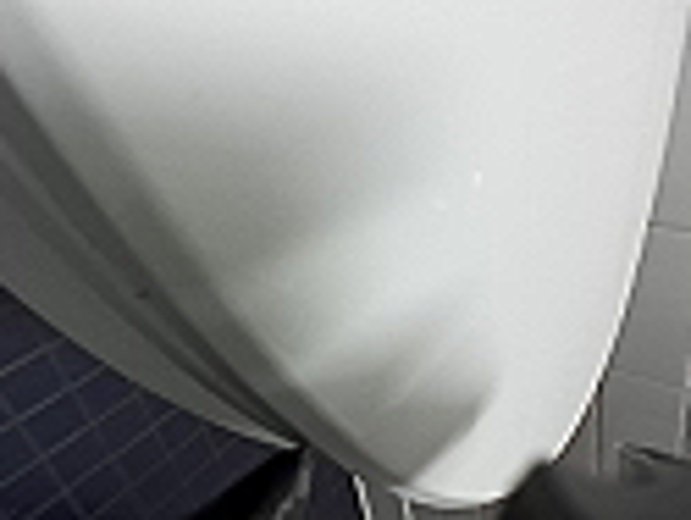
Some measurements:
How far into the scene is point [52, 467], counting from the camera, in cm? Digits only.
51.9
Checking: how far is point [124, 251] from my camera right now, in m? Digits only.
0.079
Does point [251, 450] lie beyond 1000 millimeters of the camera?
no
